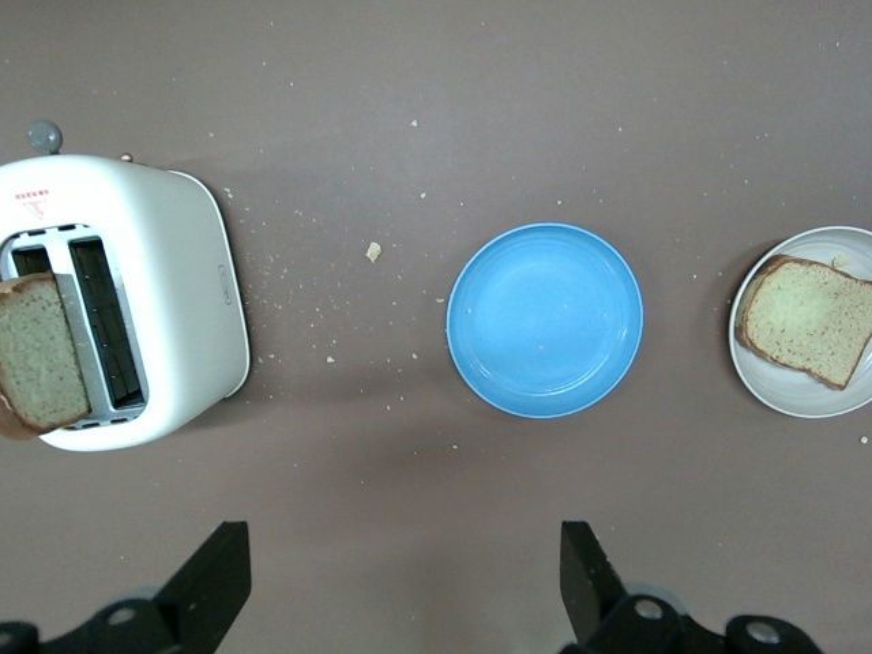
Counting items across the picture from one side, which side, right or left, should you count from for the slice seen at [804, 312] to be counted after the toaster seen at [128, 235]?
Left.
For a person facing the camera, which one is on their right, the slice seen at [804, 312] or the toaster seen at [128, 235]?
The toaster.
